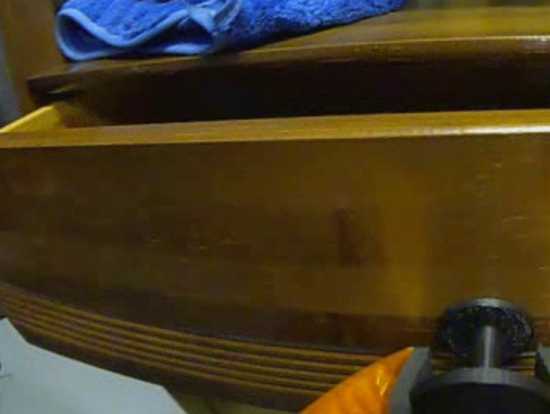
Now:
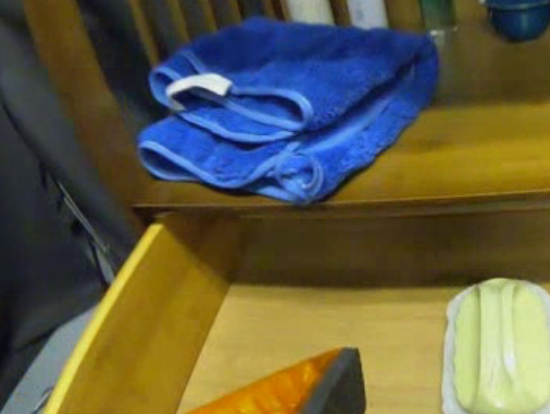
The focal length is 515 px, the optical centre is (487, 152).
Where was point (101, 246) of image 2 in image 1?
hidden
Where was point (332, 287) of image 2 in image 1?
hidden
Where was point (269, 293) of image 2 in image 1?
hidden
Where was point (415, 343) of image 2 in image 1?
hidden
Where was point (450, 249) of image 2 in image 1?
hidden
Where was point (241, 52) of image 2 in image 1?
out of view
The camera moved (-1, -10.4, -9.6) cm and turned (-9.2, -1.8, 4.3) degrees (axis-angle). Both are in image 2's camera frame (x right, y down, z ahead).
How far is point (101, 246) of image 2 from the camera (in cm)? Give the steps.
Same point in image 1: hidden, so can't triangulate
Depth ≈ 104.4 cm
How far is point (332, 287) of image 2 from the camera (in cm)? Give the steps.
Same point in image 1: hidden, so can't triangulate
Depth ≈ 36.4 cm
